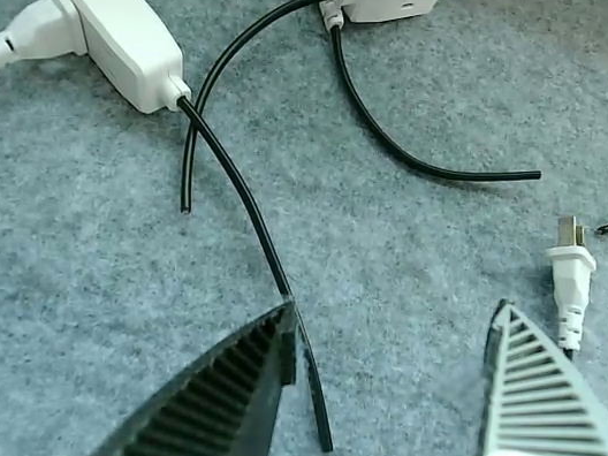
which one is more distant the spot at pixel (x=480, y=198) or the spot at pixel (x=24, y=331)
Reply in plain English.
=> It would be the spot at pixel (x=480, y=198).
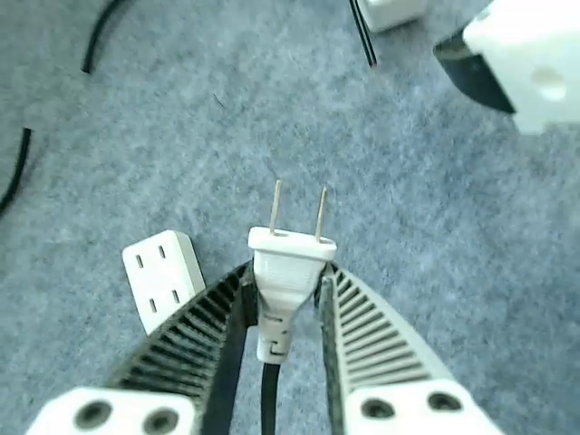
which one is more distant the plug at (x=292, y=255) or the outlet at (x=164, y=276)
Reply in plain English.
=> It would be the outlet.
